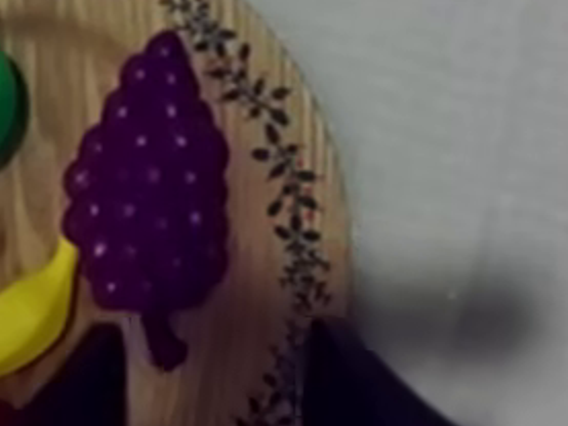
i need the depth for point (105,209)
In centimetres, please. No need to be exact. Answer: Roughly 33 cm from the viewpoint.
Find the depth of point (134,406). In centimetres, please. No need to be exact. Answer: Estimated at 38 cm.
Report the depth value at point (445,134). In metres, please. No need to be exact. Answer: 0.35 m, roughly.
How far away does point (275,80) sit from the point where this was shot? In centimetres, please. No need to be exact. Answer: I'd say 35 cm.
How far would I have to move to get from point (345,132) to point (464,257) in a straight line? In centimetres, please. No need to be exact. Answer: Straight line: 8 cm.
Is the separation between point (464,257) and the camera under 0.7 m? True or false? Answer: true
